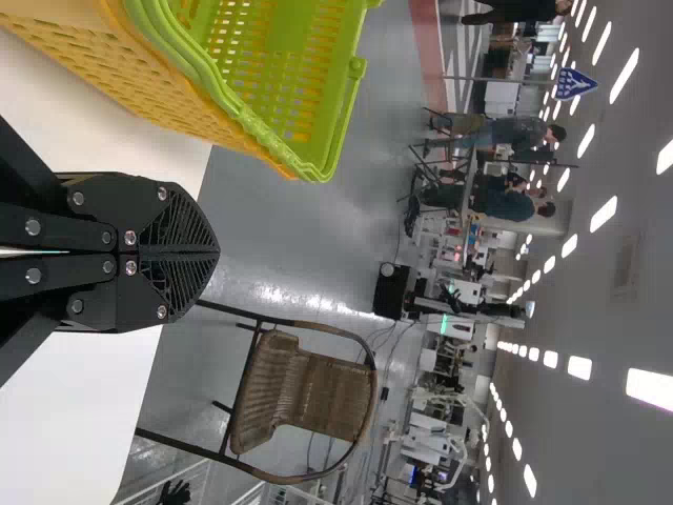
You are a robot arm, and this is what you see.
**Question:** Range to the green basket at (285,84)?
**Answer:** 0.44 m

**Question:** I want to know how far the point at (271,243) is from the camera.
**Answer:** 2.21 m

**Question:** Judging by depth only, is the point at (506,314) nearer to the viewer than the point at (288,464)? (yes/no)
**Answer:** no

**Question:** how far the green basket at (285,84) from the point at (506,314)
**Answer:** 4.19 m

